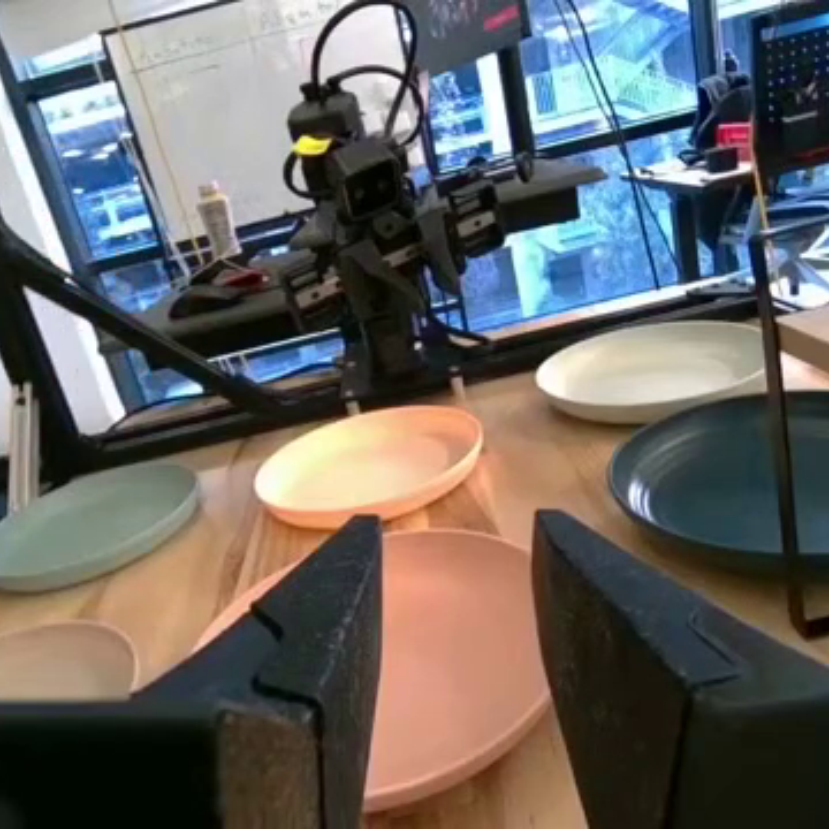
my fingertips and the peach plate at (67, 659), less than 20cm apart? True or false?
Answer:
False.
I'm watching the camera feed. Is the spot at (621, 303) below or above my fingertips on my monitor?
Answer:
Above.
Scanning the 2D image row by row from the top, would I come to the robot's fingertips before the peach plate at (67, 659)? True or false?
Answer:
True.
